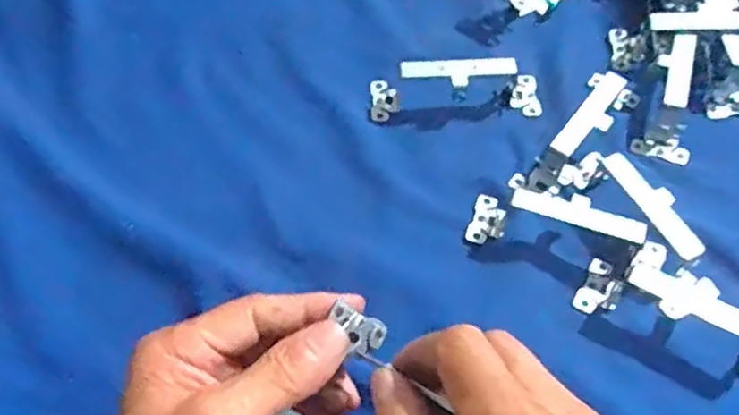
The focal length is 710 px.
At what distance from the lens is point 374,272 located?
0.39 metres

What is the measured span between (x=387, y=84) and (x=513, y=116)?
0.08 meters

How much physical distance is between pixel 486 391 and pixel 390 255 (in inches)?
6.57

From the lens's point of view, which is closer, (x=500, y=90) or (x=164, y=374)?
(x=164, y=374)

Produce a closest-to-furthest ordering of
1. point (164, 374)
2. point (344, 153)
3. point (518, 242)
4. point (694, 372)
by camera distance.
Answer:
point (164, 374)
point (694, 372)
point (518, 242)
point (344, 153)

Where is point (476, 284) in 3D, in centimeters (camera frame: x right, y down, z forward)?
(5.8, 4.2, 38.7)

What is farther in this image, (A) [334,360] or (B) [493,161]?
(B) [493,161]

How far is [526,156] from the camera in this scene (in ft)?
1.41

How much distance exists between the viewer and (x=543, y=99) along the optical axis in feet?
1.48

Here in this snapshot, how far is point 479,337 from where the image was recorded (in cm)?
25.7

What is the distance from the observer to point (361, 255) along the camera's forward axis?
39.9 centimetres

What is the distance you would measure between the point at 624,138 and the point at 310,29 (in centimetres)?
22.1

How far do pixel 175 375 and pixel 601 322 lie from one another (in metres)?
0.22

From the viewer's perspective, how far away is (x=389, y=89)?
45.7 centimetres

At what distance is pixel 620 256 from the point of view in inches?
15.21

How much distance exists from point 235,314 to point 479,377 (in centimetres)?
10.7

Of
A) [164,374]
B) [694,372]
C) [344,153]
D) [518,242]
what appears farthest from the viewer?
[344,153]

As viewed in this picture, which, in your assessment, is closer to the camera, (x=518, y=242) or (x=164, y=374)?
(x=164, y=374)

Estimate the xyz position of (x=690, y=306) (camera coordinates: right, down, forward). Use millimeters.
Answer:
(169, 52, 374)

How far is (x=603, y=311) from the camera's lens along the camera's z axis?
1.222ft

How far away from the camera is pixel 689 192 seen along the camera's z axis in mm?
416

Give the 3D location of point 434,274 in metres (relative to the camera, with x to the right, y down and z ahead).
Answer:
(0.036, 0.037, 0.392)

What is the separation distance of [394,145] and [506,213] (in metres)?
0.08
